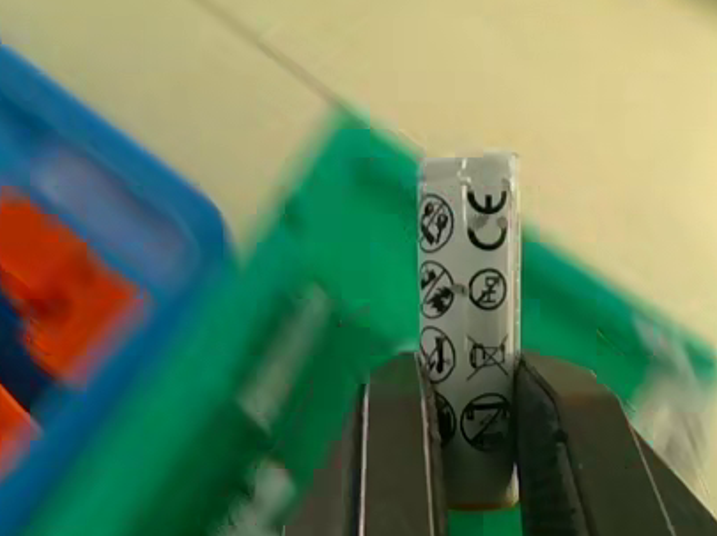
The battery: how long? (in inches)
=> About 1.8 inches
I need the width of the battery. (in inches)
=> About 0.5 inches
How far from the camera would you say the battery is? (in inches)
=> About 3.5 inches
